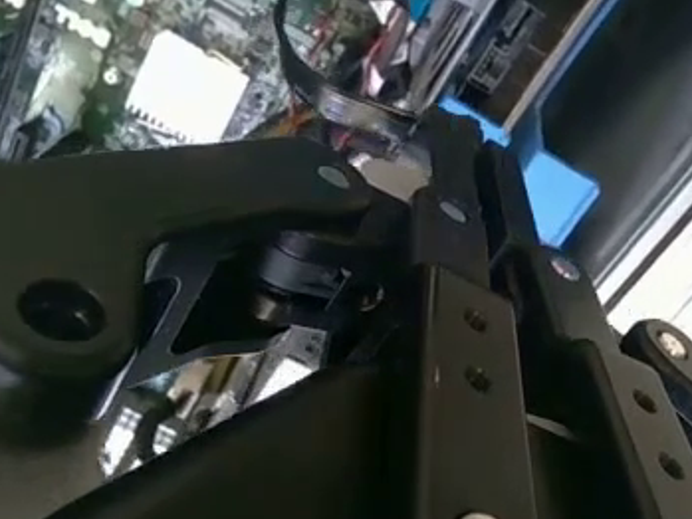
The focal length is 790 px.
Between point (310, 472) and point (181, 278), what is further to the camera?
point (181, 278)

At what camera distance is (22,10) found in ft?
1.177

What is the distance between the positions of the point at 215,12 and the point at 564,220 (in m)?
0.203

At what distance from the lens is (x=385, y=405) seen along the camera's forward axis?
0.089 m

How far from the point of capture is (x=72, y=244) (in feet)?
0.275

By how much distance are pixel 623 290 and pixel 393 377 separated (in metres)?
0.148

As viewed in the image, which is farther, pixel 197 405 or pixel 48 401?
pixel 197 405

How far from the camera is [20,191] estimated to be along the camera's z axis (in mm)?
87

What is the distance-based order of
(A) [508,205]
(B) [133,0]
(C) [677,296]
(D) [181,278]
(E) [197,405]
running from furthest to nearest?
1. (E) [197,405]
2. (C) [677,296]
3. (B) [133,0]
4. (A) [508,205]
5. (D) [181,278]

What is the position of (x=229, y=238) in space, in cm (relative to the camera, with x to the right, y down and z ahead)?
(-1.5, -0.3, 10.2)

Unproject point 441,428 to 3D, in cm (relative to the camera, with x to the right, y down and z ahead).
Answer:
(0.9, 1.7, 7.8)

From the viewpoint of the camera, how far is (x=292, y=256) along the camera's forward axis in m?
0.112

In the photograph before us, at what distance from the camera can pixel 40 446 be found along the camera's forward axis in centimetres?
7.6

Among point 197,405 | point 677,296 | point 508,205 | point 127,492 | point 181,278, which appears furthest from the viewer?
point 197,405

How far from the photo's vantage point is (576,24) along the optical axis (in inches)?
7.71

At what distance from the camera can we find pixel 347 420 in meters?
0.086

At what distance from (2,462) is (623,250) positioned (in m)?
0.182

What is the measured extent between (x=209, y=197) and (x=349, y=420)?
0.034m

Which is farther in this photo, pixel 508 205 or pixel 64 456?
pixel 508 205

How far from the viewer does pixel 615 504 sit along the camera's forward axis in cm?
8.3

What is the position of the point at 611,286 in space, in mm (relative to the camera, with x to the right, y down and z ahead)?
(76, 8, 220)

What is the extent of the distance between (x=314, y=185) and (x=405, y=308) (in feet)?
0.083
